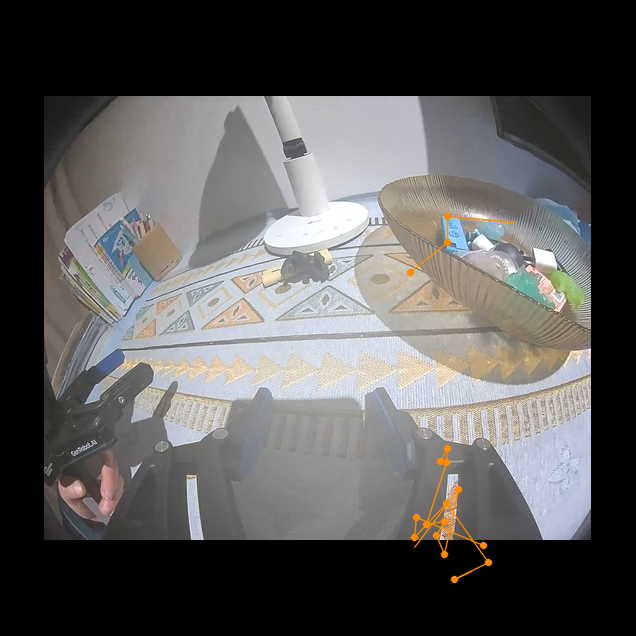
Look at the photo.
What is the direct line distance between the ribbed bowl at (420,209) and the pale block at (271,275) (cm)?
About 19.3 cm
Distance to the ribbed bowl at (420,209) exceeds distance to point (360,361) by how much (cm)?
About 5.1 cm
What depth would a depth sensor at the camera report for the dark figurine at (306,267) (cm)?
About 19.9 cm
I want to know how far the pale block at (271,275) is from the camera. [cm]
About 21.8 cm
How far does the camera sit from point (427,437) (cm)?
About 6.8 cm
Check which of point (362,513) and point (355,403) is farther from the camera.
Point (355,403)
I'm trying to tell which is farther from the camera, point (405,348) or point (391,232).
Point (391,232)
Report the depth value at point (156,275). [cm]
About 38.2 cm
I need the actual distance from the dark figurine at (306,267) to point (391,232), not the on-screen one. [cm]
About 13.2 cm
